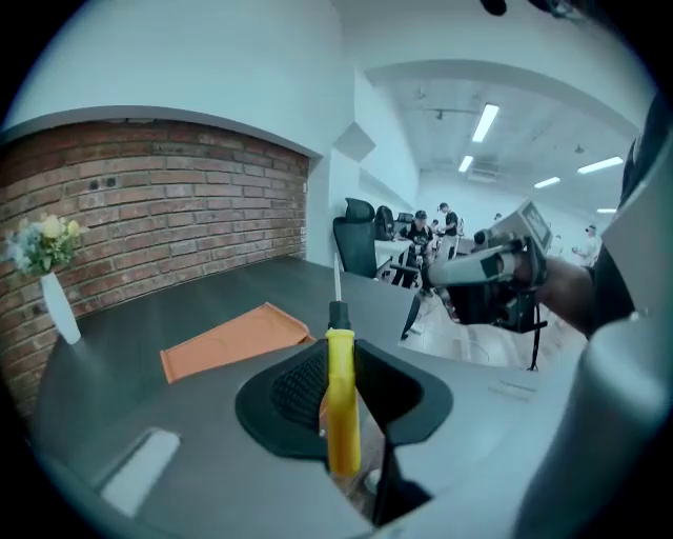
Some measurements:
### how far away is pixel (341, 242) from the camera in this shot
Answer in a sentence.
Measured from the camera, pixel (341, 242) is 39.9 inches away.

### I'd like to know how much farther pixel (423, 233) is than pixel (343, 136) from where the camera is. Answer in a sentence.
Relative to pixel (343, 136), pixel (423, 233) is further back by 51.6 inches.

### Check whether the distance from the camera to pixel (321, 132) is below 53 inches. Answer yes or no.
yes

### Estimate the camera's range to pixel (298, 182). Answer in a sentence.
The range from the camera to pixel (298, 182) is 38.1 inches.

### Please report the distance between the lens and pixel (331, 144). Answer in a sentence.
Along the camera's viewing axis, pixel (331, 144) is 34.5 inches out.

